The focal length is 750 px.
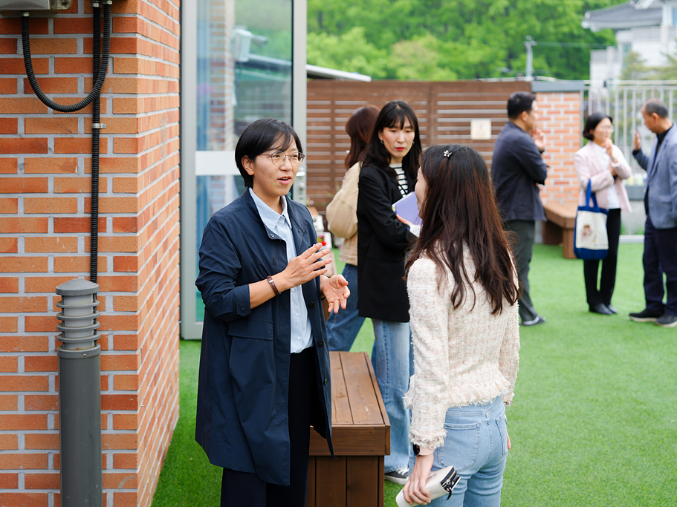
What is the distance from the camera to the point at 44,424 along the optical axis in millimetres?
2832

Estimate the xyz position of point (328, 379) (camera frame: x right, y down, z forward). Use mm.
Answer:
(-37, 450, 2664)

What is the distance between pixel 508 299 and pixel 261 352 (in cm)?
82

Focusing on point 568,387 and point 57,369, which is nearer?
point 57,369

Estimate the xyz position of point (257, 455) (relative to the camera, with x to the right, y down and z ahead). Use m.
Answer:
(-0.27, 0.67, 2.47)

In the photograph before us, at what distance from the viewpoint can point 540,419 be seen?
4713 millimetres

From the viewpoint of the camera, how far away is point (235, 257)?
8.10 ft

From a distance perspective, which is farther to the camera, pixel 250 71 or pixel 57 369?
pixel 250 71

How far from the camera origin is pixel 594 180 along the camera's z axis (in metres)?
7.13

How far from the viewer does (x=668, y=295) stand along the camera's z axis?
6.92 metres

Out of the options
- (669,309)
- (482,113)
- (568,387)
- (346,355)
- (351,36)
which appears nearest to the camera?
(346,355)

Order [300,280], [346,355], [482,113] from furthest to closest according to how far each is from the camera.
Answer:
[482,113] → [346,355] → [300,280]

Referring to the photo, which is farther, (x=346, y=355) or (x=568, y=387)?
(x=568, y=387)

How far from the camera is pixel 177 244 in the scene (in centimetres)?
446

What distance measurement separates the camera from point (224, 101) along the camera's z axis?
617 cm

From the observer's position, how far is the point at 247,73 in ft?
20.4

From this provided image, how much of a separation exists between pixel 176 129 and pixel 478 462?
2.71 meters

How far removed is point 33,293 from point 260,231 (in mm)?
922

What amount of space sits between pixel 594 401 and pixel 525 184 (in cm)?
223

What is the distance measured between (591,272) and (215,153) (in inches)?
150

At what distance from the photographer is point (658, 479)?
3.85 metres

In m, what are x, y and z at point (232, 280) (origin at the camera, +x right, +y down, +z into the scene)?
(-0.35, 0.09, 2.45)

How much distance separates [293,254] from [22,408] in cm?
120
